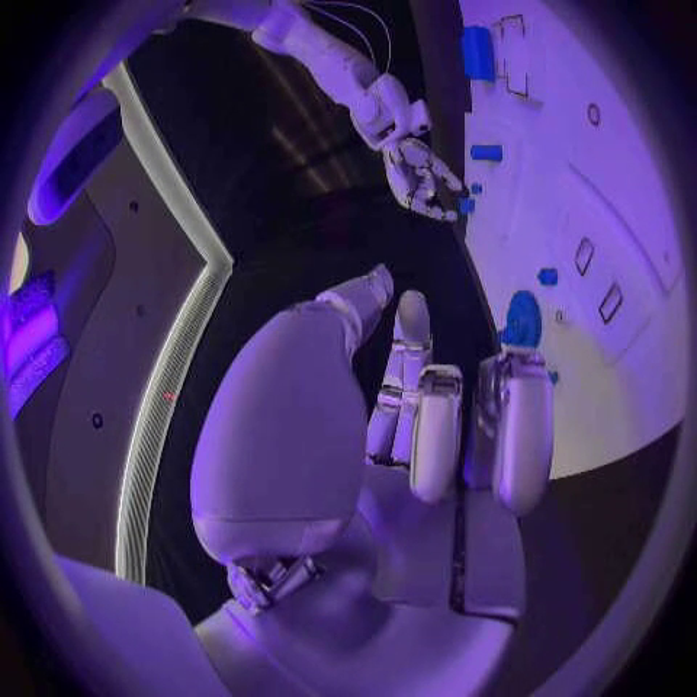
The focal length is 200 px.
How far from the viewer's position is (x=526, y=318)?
166 mm

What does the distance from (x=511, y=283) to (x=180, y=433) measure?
179.1cm

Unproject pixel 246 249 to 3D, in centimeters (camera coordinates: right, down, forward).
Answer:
(-111.7, -82.5, 181.6)

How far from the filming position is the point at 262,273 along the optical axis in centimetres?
145.3

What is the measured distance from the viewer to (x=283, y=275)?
129.9 cm

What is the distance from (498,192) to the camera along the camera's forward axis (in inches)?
7.03

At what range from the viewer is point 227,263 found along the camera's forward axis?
5.713 feet

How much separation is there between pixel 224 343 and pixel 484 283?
1.529 m

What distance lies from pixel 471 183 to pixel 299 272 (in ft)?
3.716

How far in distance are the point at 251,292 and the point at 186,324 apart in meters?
0.655

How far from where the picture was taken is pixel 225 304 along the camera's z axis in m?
1.526

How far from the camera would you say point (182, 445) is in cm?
97.5

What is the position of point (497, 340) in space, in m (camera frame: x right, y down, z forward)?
(0.243, -0.007, 0.270)

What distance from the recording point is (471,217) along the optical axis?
30.1 centimetres

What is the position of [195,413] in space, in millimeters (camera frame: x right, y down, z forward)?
(-1089, 380, 1081)

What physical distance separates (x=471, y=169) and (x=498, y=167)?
0.290 ft

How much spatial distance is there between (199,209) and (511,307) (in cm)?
235.1

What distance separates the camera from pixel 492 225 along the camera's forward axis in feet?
0.728
